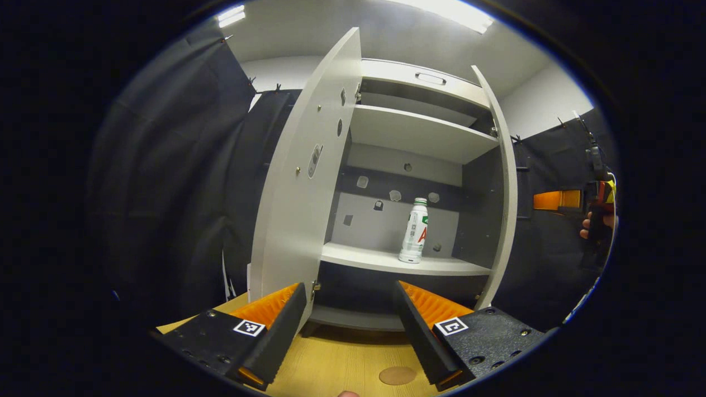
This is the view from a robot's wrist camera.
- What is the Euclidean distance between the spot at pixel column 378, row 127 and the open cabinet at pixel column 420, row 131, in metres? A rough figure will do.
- about 0.14 metres
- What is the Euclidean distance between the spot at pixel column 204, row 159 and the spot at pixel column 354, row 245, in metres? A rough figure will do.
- about 0.79 metres
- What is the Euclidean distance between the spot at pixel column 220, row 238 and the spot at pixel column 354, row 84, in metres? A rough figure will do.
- about 0.93 metres
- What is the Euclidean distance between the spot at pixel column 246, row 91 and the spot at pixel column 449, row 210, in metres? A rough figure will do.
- about 1.36 metres
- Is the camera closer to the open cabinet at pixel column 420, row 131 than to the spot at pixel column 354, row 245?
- yes
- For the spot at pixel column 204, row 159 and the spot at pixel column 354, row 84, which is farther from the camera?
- the spot at pixel column 204, row 159
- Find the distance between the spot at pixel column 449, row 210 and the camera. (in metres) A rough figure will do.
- about 0.65 metres
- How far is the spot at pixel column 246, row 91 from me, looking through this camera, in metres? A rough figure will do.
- about 0.79 metres
